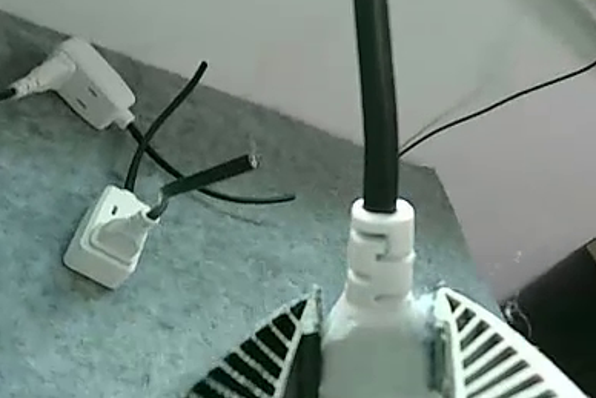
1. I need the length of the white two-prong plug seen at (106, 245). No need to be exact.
2 inches
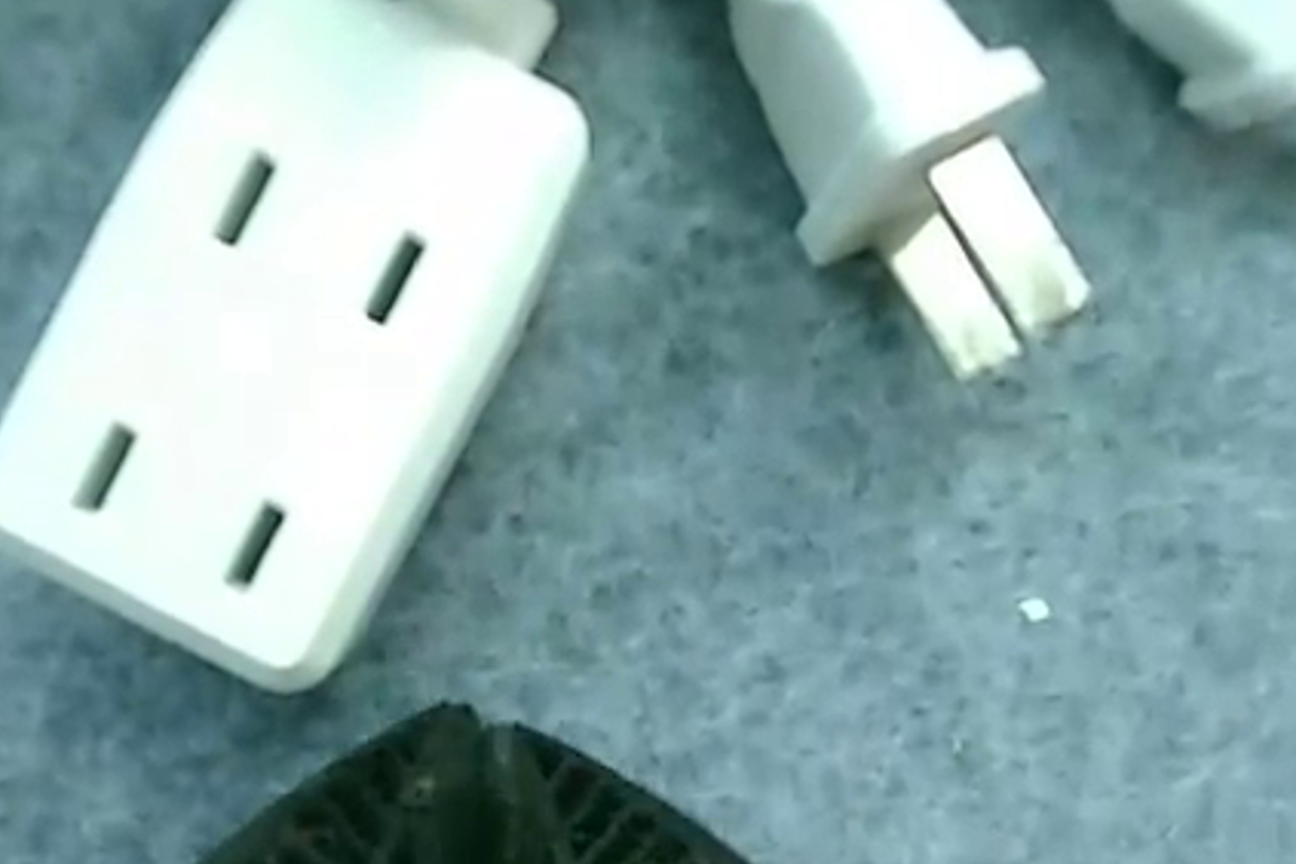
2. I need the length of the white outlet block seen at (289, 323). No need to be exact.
2 inches
